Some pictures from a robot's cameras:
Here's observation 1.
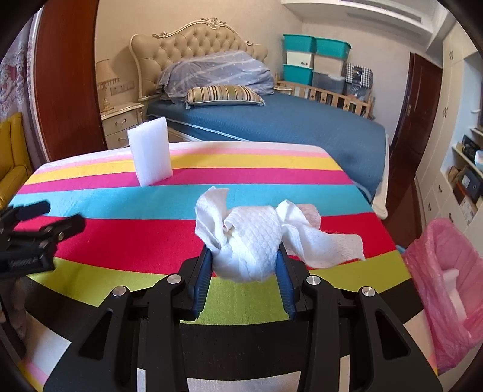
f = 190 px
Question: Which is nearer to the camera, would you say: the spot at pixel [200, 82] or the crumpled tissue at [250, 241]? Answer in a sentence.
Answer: Comparing the spot at pixel [200, 82] with the crumpled tissue at [250, 241], the nearer to the camera is the crumpled tissue at [250, 241].

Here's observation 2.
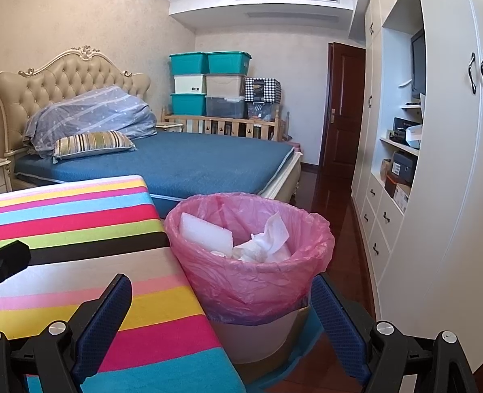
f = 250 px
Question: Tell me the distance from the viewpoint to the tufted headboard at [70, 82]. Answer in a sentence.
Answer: The estimated depth of the tufted headboard at [70, 82] from the camera is 180.4 cm.

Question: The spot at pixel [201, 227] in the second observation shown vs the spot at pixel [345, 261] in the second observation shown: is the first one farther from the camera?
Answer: No.

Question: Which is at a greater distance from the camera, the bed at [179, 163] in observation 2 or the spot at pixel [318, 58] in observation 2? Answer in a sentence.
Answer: When the bed at [179, 163] in observation 2 and the spot at pixel [318, 58] in observation 2 are compared by camera distance, the farther is the spot at pixel [318, 58] in observation 2.

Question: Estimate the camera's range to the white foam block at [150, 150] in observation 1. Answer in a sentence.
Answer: The white foam block at [150, 150] in observation 1 lies at roughly 21.1 cm from the camera.

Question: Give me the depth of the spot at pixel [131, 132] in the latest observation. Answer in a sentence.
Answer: Relative to the camera, the spot at pixel [131, 132] in the latest observation sits at a depth of 203.9 cm.

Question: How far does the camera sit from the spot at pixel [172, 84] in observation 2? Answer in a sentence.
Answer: The spot at pixel [172, 84] in observation 2 has a depth from the camera of 358.2 cm.

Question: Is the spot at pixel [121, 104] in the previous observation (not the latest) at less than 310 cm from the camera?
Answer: Yes.

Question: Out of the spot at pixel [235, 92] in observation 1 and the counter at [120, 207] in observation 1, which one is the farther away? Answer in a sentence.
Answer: Measured from the camera, the farther of the spot at pixel [235, 92] in observation 1 and the counter at [120, 207] in observation 1 is the spot at pixel [235, 92] in observation 1.

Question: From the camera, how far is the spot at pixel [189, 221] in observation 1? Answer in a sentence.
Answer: The camera is separated from the spot at pixel [189, 221] in observation 1 by 19.5 cm.

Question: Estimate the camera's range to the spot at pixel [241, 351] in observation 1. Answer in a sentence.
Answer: The picture puts the spot at pixel [241, 351] in observation 1 at a depth of 9.9 cm.

